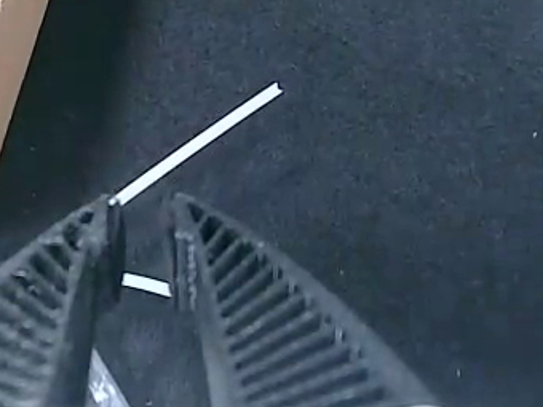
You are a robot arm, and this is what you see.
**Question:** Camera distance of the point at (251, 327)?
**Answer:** The depth is 0.102 m.

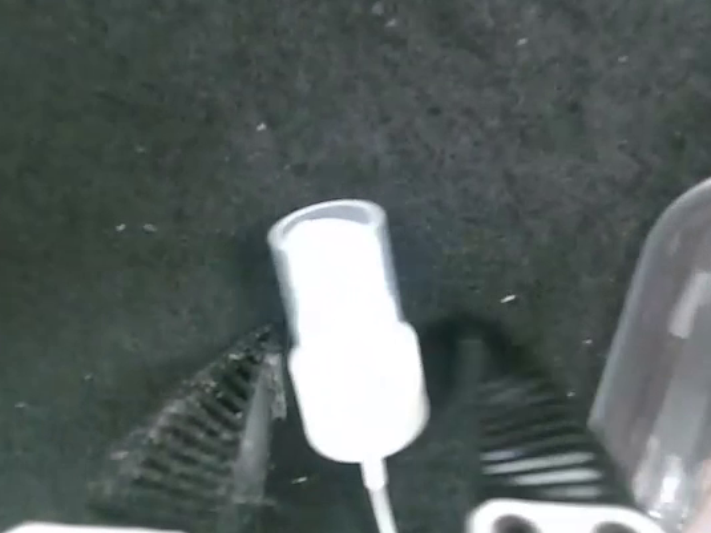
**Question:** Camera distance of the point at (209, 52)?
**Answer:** The depth is 0.096 m.

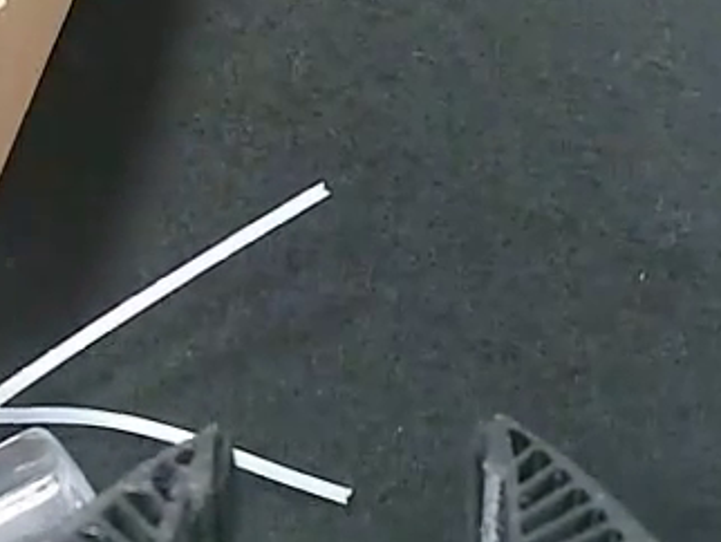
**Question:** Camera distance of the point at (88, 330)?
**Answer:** The depth is 0.209 m.

